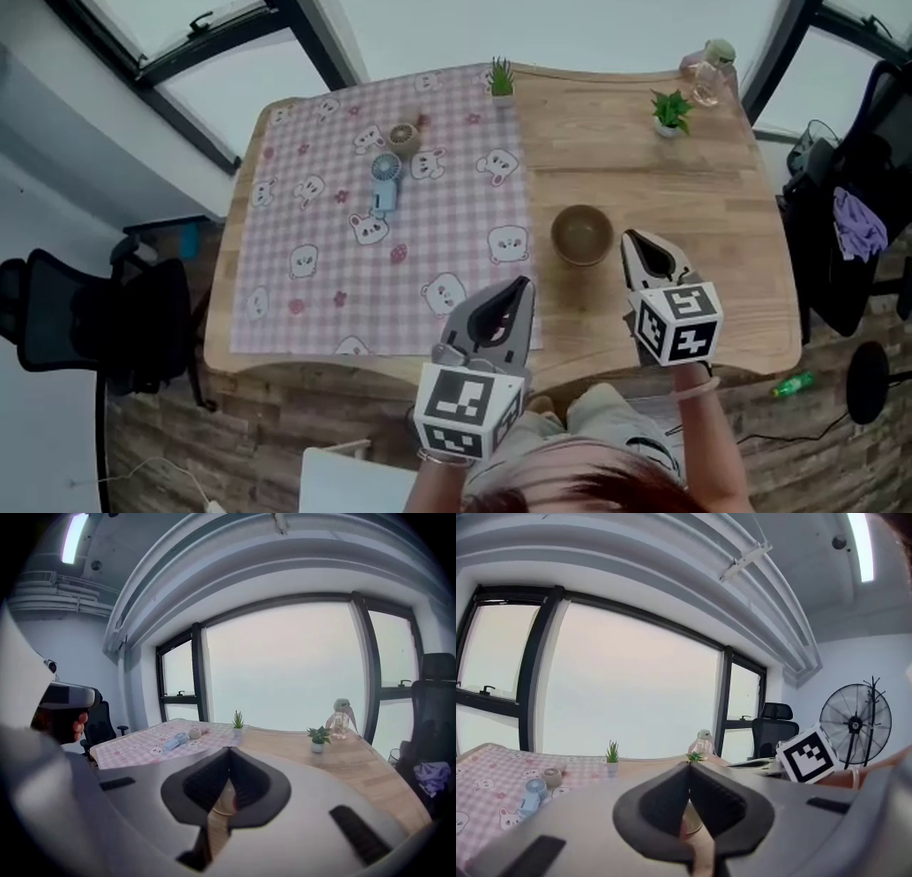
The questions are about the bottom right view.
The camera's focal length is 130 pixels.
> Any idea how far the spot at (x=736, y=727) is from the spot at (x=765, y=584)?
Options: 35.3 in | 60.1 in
60.1 in
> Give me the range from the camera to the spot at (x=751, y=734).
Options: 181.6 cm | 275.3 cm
181.6 cm
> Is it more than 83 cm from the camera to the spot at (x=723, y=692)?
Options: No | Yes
Yes
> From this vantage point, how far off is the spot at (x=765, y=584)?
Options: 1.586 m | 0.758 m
0.758 m
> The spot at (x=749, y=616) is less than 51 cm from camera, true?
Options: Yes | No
No
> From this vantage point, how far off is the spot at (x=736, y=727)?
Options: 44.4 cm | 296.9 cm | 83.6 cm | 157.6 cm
157.6 cm
